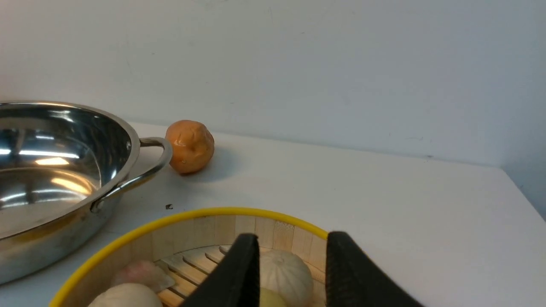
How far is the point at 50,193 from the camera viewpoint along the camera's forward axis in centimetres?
43.4

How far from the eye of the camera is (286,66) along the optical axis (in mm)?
560

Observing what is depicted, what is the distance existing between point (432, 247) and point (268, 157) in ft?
0.820

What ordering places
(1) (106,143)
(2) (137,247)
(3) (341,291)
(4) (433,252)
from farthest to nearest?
(1) (106,143), (4) (433,252), (2) (137,247), (3) (341,291)

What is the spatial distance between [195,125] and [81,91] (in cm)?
25.6

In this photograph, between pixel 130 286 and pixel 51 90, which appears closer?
pixel 130 286

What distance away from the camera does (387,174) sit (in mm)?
540

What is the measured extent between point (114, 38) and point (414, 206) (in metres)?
0.482

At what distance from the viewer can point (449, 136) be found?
580 mm

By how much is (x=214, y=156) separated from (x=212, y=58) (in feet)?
0.477

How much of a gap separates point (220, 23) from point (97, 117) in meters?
0.212

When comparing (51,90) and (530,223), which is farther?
(51,90)

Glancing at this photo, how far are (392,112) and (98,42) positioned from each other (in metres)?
0.448

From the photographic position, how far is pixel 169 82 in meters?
0.597

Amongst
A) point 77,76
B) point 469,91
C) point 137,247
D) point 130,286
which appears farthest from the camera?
point 77,76

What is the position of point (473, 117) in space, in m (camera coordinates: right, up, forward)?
(0.277, 0.062, 0.561)

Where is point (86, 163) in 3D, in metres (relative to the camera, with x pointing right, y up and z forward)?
(-0.230, -0.004, 0.460)

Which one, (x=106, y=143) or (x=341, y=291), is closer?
(x=341, y=291)

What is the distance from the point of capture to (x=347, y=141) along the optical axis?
607 mm

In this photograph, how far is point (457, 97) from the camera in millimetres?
550

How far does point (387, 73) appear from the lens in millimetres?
546

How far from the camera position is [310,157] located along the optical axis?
567 millimetres

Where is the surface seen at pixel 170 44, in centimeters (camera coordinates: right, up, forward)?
(-16.1, 16.9, 56.6)
